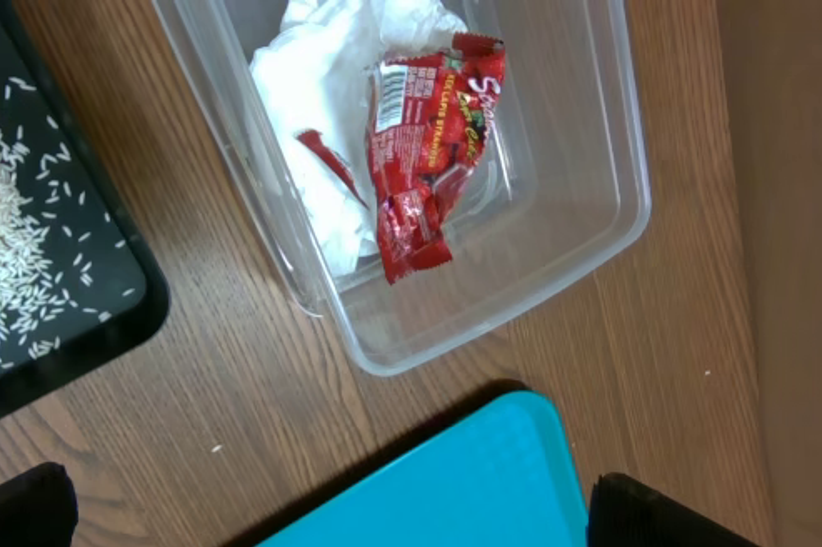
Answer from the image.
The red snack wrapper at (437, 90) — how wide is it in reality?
2.4 inches
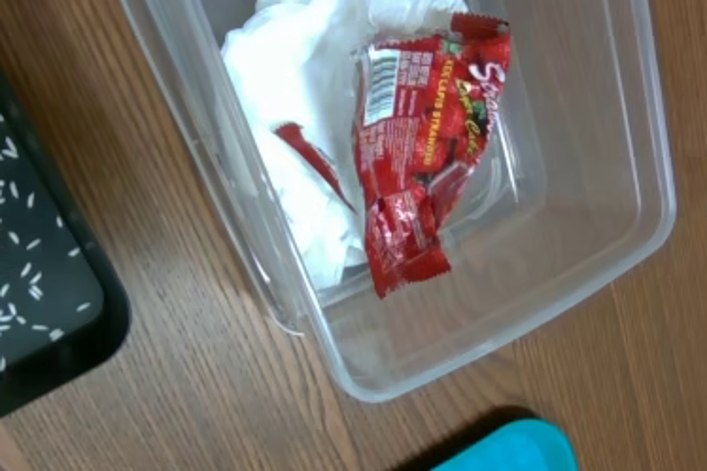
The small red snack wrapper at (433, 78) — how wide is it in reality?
2.4 inches
